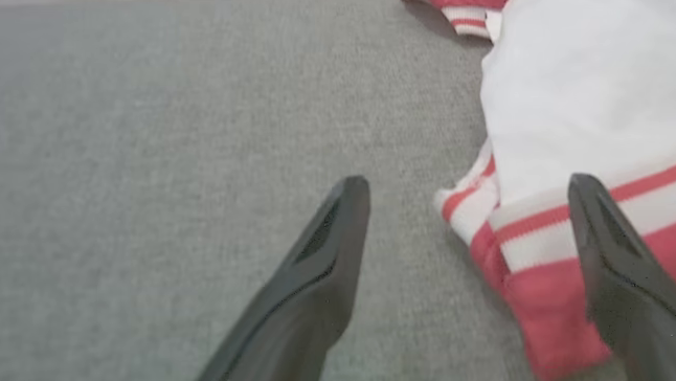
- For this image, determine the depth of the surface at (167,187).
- 159 millimetres.
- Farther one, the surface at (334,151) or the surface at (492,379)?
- The surface at (334,151).
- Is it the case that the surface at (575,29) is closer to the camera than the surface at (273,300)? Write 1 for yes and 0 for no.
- 0
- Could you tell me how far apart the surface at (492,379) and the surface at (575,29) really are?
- 110 millimetres.
